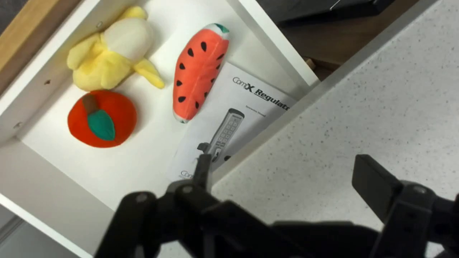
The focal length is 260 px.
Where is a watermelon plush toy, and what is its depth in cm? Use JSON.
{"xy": [200, 73], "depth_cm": 33.0}
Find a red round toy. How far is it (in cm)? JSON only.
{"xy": [77, 123], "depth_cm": 32.6}
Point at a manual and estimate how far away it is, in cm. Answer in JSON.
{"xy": [229, 125], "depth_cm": 39.8}
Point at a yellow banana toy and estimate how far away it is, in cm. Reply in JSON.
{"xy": [129, 39], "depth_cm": 31.1}
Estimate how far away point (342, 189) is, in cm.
26.2
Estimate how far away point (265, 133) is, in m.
0.262
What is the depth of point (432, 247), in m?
0.288
